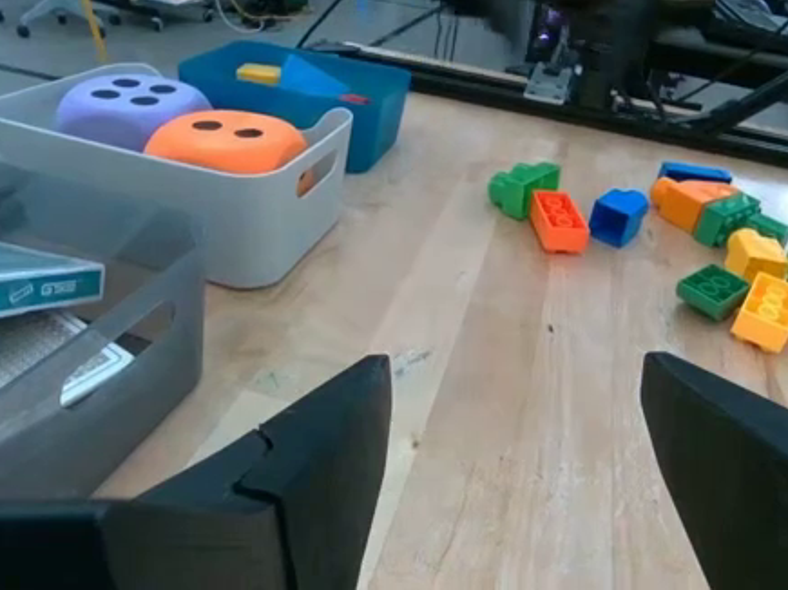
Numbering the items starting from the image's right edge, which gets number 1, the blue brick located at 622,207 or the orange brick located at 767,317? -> the orange brick
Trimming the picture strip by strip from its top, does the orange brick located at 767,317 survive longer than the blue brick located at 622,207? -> yes
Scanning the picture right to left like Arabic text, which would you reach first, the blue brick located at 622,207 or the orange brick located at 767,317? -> the orange brick
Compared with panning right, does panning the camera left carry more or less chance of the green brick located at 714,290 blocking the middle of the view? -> less
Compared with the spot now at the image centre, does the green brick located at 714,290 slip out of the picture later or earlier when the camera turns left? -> earlier
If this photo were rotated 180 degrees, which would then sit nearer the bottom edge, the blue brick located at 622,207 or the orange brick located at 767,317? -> the blue brick
